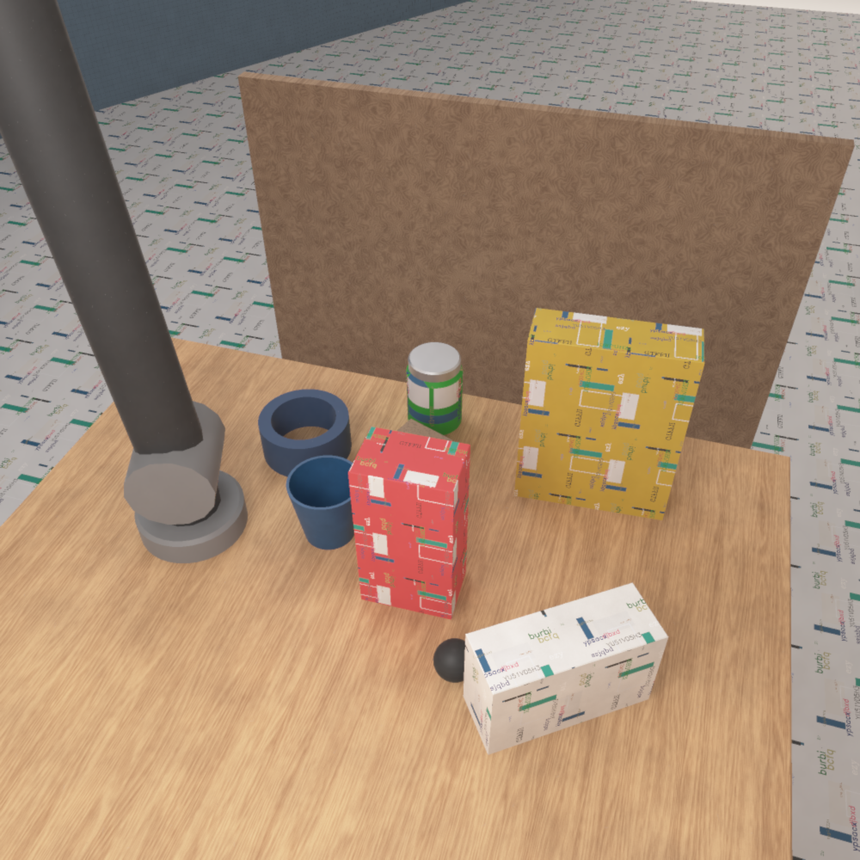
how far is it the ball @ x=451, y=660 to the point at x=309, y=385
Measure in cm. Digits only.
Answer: 47.1
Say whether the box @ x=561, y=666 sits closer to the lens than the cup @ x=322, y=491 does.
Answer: yep
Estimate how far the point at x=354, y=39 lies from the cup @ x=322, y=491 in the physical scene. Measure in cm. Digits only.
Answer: 376.1
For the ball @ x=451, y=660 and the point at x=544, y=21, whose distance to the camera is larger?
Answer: point at x=544, y=21
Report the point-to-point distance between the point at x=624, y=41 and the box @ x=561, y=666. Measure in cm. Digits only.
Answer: 405.6
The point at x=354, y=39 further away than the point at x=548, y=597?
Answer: yep
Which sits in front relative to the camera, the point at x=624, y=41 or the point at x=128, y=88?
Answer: point at x=128, y=88
